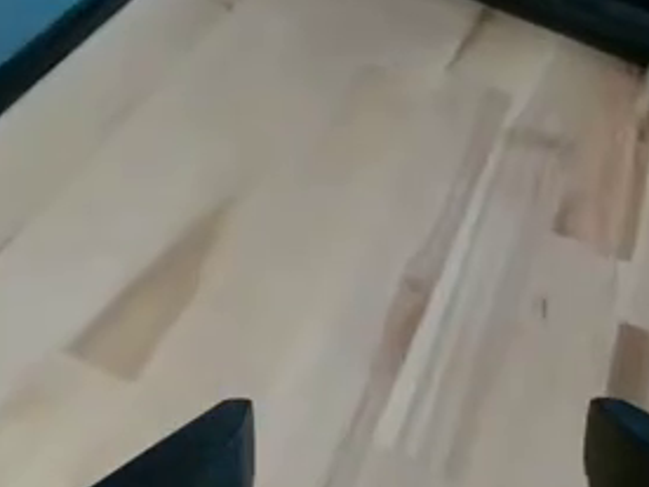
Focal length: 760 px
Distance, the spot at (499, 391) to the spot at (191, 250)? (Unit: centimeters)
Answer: ~14.9 cm
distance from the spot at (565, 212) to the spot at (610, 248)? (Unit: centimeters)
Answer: ~3.0 cm
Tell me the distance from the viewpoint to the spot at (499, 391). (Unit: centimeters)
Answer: ~32.0 cm
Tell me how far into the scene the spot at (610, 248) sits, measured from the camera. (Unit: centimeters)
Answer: ~38.6 cm
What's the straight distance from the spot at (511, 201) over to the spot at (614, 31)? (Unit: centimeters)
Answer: ~17.3 cm
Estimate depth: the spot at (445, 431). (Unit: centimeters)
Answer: ~30.3 cm
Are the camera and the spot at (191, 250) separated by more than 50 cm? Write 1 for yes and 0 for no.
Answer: 0
